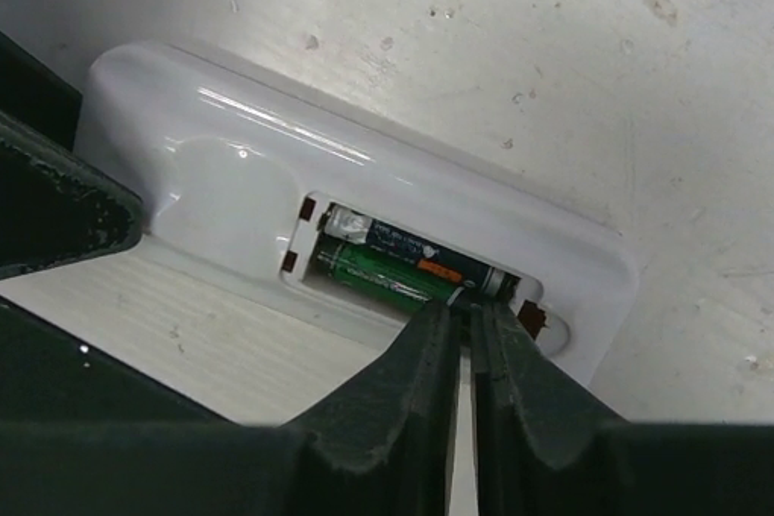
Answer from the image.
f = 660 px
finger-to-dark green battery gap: 25 millimeters
